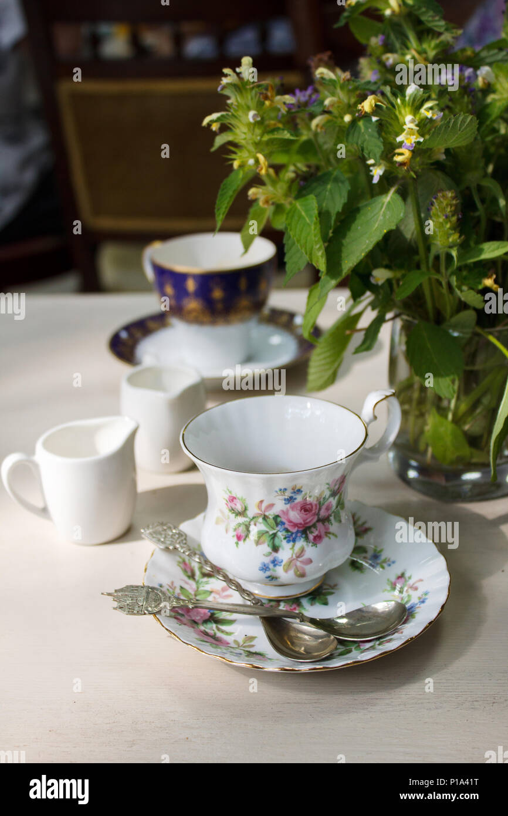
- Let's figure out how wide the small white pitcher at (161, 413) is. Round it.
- About 4 cm
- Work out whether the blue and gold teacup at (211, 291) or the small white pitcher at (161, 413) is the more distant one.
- The blue and gold teacup
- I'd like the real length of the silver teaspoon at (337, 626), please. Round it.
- About 13 cm
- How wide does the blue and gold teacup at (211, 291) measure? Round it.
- About 9 cm
